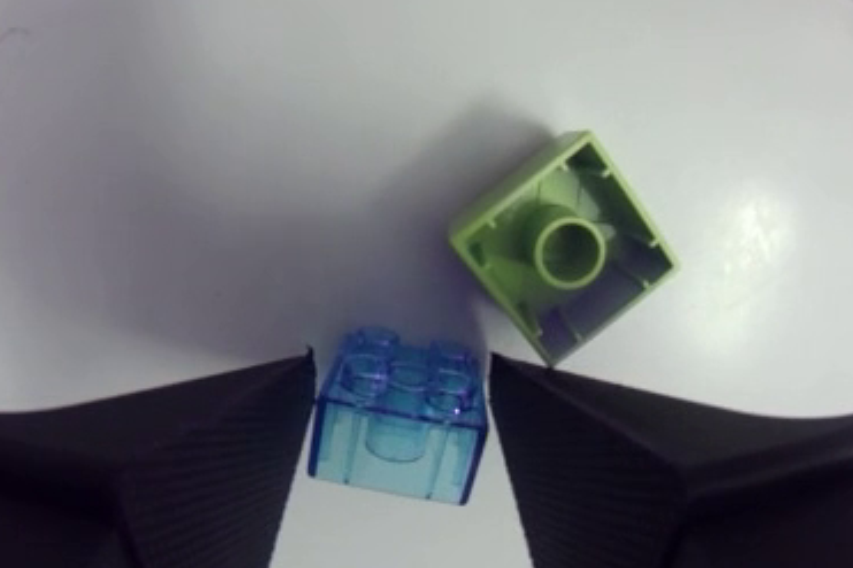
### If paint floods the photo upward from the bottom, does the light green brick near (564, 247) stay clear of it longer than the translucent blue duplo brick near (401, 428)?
Yes.

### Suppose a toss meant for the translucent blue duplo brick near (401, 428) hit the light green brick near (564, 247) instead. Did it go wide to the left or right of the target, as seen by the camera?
Right.

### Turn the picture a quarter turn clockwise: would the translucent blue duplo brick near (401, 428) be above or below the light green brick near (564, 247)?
Above.

